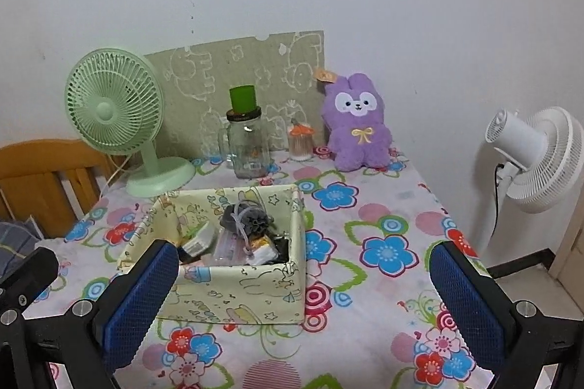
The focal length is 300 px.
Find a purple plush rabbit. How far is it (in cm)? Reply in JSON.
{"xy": [358, 125], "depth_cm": 61.1}
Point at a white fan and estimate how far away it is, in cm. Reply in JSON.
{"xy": [537, 159], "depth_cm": 58.4}
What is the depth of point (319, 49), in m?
0.668
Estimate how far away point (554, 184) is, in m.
0.513
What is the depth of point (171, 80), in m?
0.675
